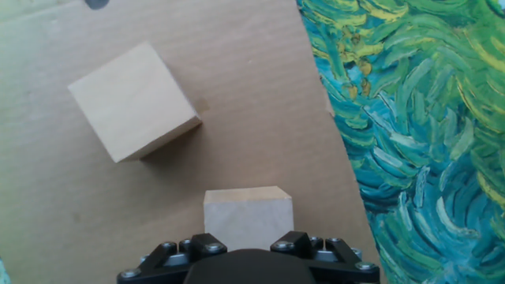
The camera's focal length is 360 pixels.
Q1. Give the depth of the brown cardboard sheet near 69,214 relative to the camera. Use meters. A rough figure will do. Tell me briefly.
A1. 0.29 m from the camera.

